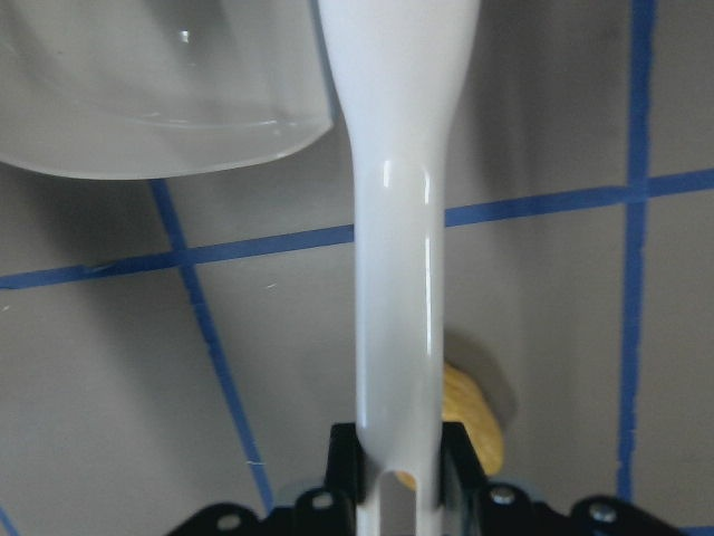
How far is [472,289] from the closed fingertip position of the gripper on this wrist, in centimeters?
13.9

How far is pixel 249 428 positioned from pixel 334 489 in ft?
0.804

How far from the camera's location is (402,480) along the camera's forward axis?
0.136 meters

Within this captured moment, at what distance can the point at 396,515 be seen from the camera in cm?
13.8

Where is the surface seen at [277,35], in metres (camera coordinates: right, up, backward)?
(-0.040, 0.105, -0.236)

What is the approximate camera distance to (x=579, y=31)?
0.727 feet

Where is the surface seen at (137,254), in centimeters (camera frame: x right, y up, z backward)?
(-13.0, 0.6, -29.7)

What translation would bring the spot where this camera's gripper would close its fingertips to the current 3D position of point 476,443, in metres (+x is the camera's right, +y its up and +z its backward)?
(0.048, -0.032, -0.106)

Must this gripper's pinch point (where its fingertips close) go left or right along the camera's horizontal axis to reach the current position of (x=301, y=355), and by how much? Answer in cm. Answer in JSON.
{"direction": "left", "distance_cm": 4.8}

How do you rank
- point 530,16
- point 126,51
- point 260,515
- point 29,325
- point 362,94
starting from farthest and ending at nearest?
1. point 260,515
2. point 29,325
3. point 126,51
4. point 530,16
5. point 362,94

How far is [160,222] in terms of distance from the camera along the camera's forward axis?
28.7 centimetres

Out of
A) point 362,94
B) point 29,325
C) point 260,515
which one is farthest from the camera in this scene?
point 260,515

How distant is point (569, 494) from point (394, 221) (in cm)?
28.8

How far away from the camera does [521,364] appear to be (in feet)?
0.976

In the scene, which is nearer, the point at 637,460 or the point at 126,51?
the point at 126,51

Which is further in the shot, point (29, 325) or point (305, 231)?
point (29, 325)

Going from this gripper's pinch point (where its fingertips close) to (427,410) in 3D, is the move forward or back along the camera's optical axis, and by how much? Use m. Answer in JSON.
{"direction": "back", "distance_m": 0.023}

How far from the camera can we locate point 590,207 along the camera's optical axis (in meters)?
0.253

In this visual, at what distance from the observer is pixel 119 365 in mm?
336

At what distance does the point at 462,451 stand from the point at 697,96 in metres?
0.195

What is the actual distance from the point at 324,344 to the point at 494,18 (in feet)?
0.635

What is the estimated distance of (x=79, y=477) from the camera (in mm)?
388

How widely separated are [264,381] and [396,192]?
8.93 inches

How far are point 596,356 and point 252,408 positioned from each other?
21.2 cm

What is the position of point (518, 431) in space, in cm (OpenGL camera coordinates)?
(9.5, -10.3, -31.8)

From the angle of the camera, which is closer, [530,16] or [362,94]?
[362,94]

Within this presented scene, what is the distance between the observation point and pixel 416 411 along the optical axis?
0.135 m
